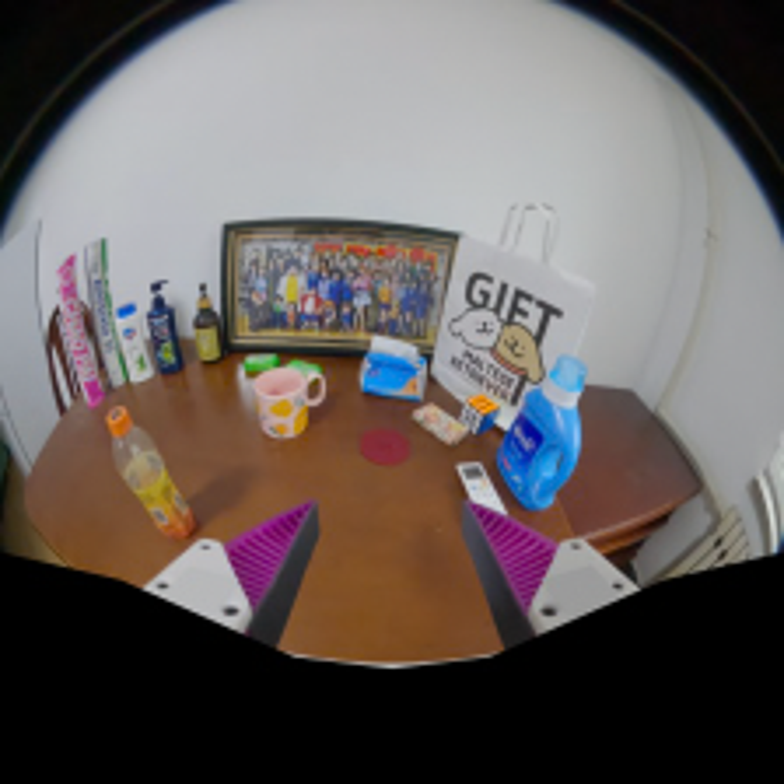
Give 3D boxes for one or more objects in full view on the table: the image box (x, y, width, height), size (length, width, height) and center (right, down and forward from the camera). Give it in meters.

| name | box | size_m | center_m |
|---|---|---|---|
| white remote control | [455, 462, 53, 52] | [0.111, 0.050, 0.020] | [0.146, 0.162, 0.474] |

